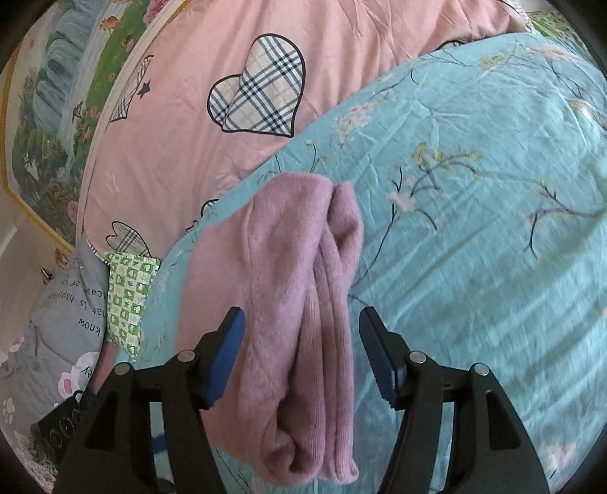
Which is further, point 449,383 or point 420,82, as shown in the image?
point 420,82

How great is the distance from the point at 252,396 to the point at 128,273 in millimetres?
729

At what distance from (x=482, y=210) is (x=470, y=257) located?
38mm

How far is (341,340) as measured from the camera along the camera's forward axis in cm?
14.6

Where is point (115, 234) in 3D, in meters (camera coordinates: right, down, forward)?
(-0.582, -0.056, 0.562)

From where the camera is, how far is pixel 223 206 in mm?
443

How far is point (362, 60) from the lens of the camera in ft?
0.92

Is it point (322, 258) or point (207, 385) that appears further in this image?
point (322, 258)

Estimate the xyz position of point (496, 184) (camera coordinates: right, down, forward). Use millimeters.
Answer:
(147, -51, 125)

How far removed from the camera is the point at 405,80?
243mm

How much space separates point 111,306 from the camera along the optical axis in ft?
1.96

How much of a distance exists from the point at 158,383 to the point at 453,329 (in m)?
0.15

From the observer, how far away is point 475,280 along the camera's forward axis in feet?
0.39

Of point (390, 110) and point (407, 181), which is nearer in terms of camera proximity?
point (407, 181)

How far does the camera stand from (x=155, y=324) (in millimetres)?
510

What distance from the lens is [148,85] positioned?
30.1 cm

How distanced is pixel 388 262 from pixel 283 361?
108mm

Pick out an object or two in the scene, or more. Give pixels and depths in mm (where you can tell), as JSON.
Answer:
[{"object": "grey printed pillow", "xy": [72, 323]}, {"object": "green checked cloth", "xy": [128, 296], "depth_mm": 604}]
